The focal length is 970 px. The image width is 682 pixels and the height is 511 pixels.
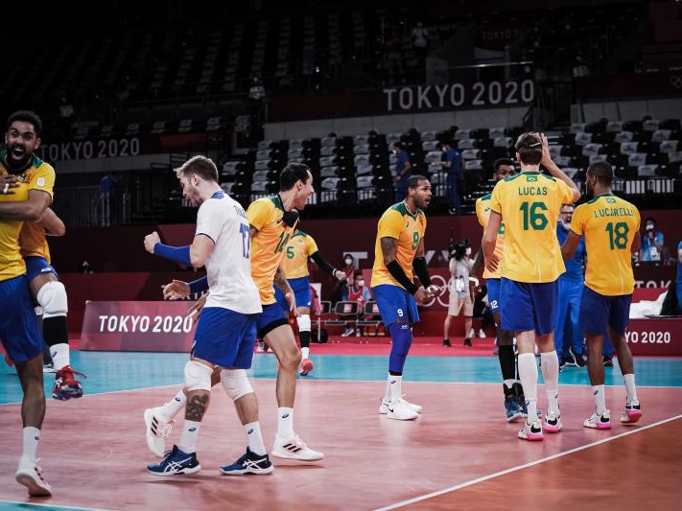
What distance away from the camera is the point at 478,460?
7.32m

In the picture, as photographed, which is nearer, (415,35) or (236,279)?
(236,279)

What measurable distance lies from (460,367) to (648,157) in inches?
462

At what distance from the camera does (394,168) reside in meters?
26.2

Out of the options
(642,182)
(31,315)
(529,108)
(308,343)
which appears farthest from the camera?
(529,108)

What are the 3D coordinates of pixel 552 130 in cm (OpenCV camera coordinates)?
(634, -373, 2899)

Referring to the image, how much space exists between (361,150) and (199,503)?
23485mm

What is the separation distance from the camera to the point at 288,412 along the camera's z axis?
7.50 metres

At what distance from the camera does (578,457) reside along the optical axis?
7.38m

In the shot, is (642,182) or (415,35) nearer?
(642,182)

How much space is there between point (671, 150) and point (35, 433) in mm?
21832

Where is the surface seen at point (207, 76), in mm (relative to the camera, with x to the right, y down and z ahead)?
(-5334, -7177, 38789)

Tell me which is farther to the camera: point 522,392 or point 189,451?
point 522,392

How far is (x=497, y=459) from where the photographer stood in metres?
7.35

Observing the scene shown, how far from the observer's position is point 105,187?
96.5 ft

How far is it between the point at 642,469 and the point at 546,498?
130 centimetres

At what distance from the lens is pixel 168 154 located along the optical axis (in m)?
34.1

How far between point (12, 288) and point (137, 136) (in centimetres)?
2926

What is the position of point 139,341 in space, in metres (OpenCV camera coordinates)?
(-4.20, 1.80, 20.24)

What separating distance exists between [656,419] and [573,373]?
5057 mm

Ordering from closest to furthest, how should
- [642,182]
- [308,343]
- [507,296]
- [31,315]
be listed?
[31,315] < [507,296] < [308,343] < [642,182]

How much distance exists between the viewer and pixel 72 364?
1707 cm

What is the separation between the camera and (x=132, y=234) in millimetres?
28572
